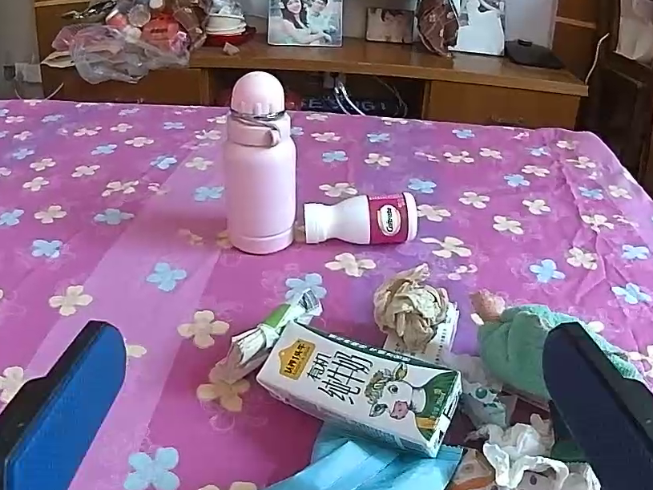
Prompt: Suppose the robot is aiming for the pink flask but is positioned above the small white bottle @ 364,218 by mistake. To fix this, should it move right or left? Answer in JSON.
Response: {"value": "left"}

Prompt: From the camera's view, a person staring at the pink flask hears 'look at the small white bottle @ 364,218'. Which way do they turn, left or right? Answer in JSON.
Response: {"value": "right"}

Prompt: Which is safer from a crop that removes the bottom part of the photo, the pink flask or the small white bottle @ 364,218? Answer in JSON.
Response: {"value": "the pink flask"}

